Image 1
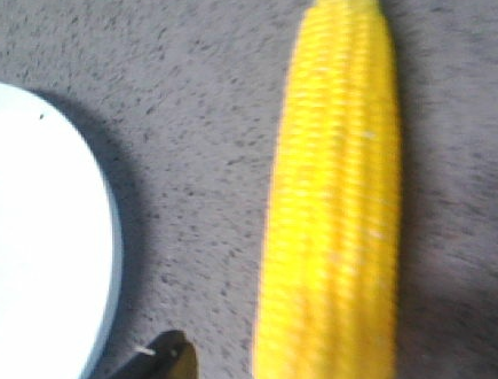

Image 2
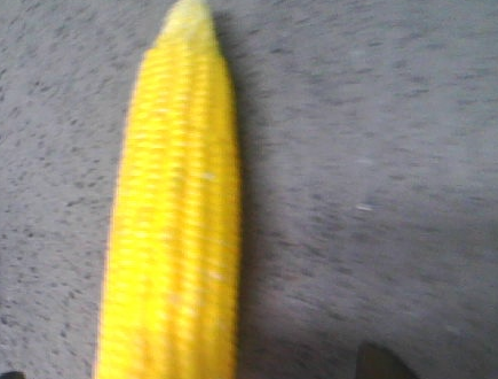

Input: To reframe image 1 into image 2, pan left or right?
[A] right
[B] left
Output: A
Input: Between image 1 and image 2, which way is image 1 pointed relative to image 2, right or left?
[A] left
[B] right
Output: A
